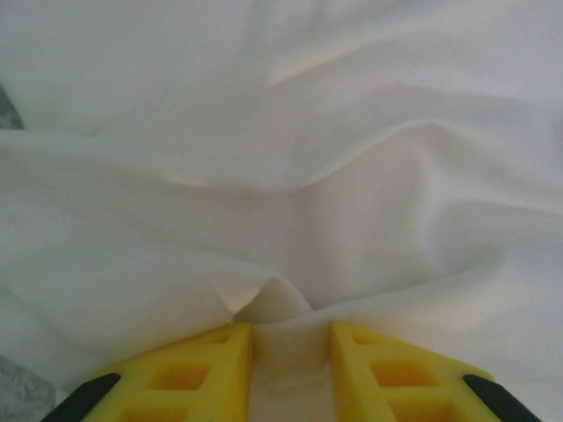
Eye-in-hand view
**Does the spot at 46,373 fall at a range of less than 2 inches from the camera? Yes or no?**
no

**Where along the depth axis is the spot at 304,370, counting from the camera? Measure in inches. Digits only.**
3.7

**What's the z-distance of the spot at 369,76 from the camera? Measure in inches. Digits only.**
4.2

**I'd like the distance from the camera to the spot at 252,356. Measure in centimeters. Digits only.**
9.2

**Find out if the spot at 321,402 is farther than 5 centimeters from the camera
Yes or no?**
yes

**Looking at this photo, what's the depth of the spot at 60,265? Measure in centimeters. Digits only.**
8.1

